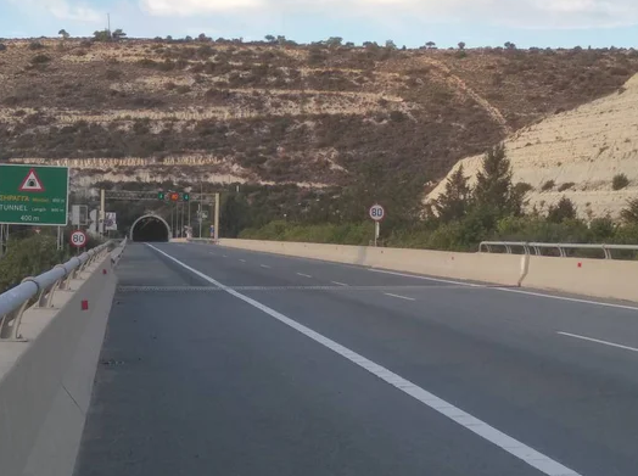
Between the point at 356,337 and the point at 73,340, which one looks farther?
the point at 356,337

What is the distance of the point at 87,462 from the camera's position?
24.4ft

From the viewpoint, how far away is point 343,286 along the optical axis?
92.5ft

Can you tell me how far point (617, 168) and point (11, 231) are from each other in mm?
35168

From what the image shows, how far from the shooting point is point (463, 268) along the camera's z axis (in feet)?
111

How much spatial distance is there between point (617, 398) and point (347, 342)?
529 centimetres

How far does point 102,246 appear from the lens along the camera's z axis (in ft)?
95.0

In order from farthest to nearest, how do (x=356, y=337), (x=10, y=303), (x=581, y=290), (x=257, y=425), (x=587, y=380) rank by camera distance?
(x=581, y=290) → (x=356, y=337) → (x=587, y=380) → (x=257, y=425) → (x=10, y=303)

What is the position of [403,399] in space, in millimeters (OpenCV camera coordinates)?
(908, 1738, 9961)

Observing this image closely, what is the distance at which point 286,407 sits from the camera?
31.5ft

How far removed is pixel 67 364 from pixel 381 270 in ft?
101

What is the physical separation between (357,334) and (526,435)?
756cm

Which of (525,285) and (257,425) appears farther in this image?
(525,285)

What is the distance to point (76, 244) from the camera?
33.3 meters

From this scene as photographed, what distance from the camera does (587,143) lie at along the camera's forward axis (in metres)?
61.9

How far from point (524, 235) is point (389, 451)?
29924 mm

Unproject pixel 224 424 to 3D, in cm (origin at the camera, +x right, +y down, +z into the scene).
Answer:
(-90, 178, 883)

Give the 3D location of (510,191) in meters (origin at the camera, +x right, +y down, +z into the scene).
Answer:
(10.72, -2.59, 51.92)

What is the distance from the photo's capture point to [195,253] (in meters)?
59.6

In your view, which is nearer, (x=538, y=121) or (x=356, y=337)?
(x=356, y=337)

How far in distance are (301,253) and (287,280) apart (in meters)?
29.2

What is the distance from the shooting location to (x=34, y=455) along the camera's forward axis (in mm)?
5912

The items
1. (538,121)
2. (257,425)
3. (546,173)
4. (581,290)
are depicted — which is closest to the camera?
(257,425)
